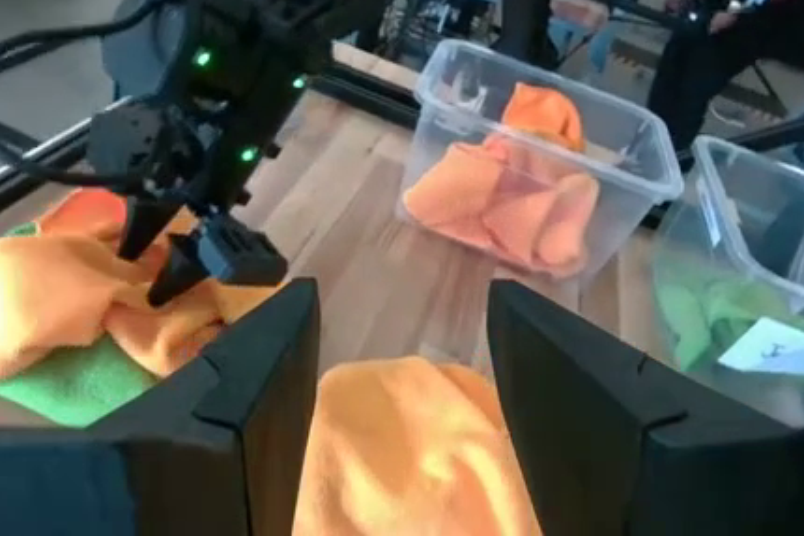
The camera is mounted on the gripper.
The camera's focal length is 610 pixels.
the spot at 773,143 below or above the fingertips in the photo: Above.
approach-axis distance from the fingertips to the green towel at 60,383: 213 millimeters.
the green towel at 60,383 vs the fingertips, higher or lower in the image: Lower.
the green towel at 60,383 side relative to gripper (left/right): Left.
